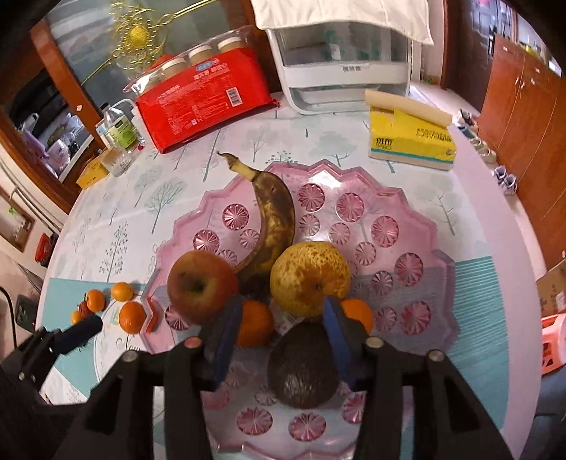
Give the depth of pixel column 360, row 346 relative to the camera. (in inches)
2.8
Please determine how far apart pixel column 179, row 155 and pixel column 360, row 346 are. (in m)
0.491
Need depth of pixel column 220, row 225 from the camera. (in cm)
23.2
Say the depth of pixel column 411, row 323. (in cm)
14.4
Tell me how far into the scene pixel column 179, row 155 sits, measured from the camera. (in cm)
43.0
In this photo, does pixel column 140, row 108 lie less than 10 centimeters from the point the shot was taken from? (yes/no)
no
